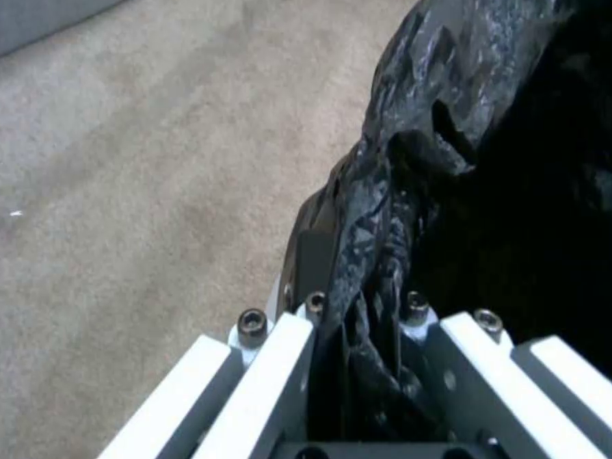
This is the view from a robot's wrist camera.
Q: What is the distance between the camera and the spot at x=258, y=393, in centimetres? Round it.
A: Roughly 7 cm from the viewpoint.
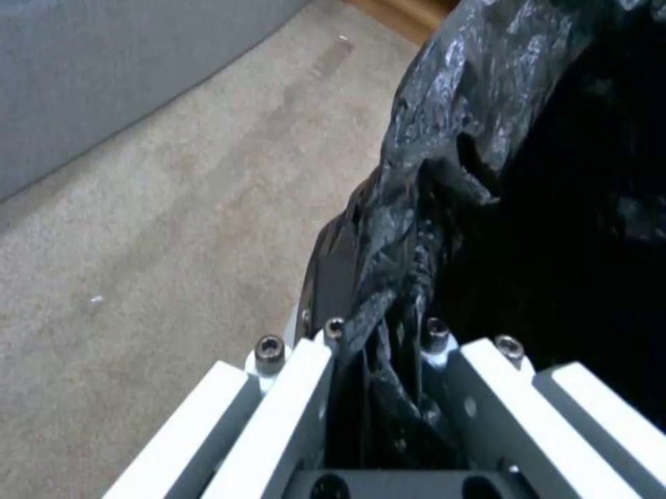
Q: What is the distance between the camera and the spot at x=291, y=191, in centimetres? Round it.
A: Roughly 59 cm from the viewpoint.
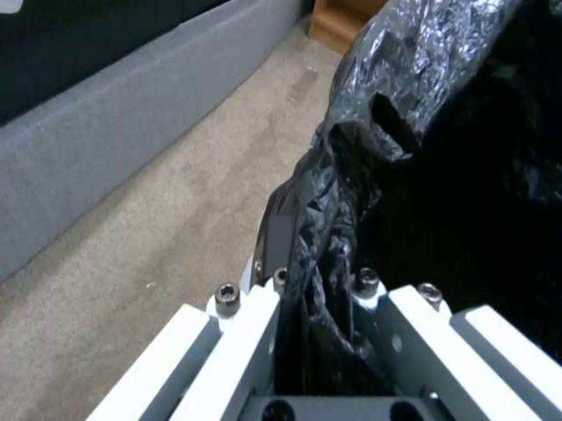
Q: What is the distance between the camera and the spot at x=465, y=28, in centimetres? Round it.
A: Roughly 12 cm from the viewpoint.
